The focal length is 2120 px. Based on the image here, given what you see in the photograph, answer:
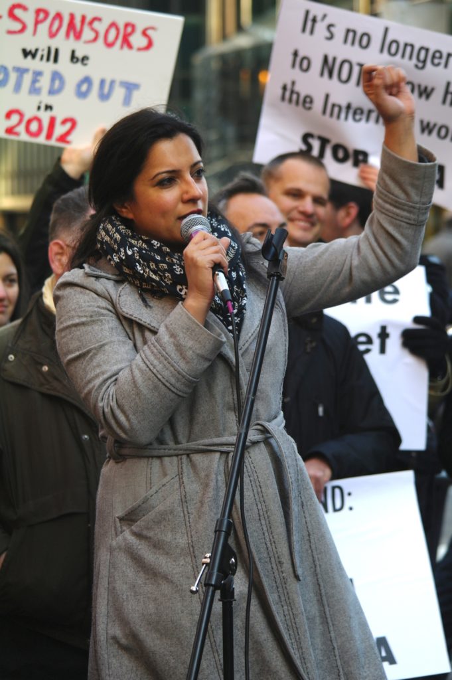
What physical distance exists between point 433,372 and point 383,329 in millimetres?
525

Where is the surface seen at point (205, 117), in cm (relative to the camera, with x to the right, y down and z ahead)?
(-48, -514, 4916)

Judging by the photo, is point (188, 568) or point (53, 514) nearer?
point (188, 568)

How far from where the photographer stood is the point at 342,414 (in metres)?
8.17

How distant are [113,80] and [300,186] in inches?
38.7

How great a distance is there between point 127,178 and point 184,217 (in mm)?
259

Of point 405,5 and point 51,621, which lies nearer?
point 51,621

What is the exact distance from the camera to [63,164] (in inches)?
376

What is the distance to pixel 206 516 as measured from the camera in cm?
502

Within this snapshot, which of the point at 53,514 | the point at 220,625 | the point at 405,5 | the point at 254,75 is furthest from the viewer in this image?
the point at 254,75

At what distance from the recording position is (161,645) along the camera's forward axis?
5.00 m

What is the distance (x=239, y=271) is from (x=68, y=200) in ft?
9.38

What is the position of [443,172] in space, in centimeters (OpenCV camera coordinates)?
(99, -76, 966)

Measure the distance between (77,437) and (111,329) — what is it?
6.97 feet

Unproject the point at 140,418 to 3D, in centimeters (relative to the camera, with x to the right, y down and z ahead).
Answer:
(-20, 18, 486)

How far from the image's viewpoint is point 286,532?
514 centimetres

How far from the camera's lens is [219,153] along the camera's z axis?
48.8 metres

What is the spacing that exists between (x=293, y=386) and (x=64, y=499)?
119cm

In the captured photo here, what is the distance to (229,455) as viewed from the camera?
514 centimetres

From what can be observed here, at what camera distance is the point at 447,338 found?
8914 mm

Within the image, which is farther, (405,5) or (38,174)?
(38,174)

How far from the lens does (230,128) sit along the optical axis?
4903 centimetres

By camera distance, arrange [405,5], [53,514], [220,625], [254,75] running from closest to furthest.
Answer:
[220,625] → [53,514] → [405,5] → [254,75]
